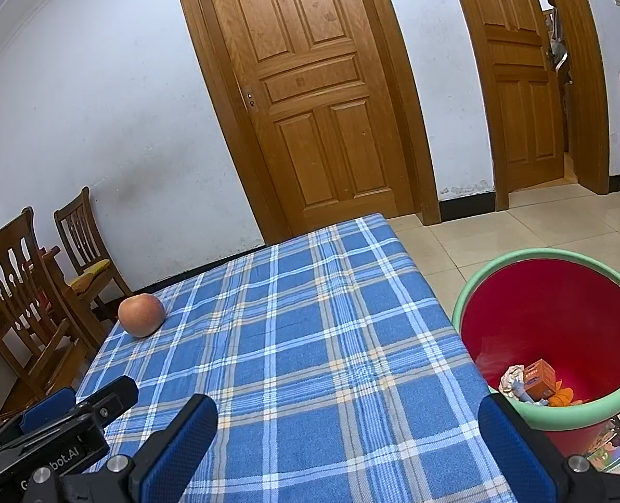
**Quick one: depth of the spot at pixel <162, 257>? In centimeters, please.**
184.7 cm

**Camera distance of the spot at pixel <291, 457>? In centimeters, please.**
20.5 cm

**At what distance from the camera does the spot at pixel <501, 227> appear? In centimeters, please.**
146.0 cm

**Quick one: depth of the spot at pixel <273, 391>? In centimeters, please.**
27.3 cm

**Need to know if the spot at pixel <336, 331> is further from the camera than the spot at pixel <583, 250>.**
No

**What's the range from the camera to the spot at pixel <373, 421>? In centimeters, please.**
21.1 cm

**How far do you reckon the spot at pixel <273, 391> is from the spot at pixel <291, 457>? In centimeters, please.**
7.5 cm

